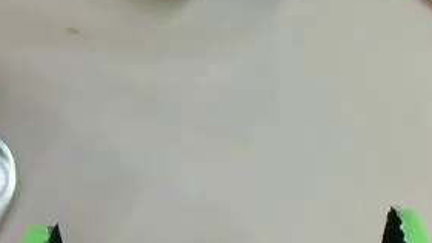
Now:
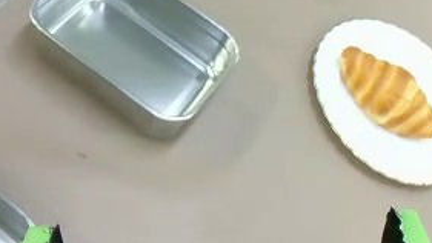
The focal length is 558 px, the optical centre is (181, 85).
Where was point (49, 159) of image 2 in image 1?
[34, 41]
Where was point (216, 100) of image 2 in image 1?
out of view
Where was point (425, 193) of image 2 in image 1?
out of view
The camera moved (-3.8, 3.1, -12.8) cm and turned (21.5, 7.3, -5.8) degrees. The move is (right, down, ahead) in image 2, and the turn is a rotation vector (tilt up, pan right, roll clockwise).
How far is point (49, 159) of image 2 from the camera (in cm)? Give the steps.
Same point in image 1: (34, 41)
Lens distortion: small
With the camera's turn undone = (34, 41) rotated by (-21.5, -7.3, 5.8) degrees = (-59, 238)
Shift in x = -59 - 49 = -108 px
Pixels from centre = -59 - 181 = -240 px
Depth = (focal length * move right - pixels from centre * move ahead) / shift = (558 * (-3.8) - (-240) * (-12.8)) / (-108) = (-2120.4 - 3072) / (-108) = -5192.4 / (-108) = 48.1 cm
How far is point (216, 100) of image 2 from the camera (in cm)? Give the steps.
Same point in image 1: out of view, so can't triangulate
Estimated depth ~ 56.8 cm
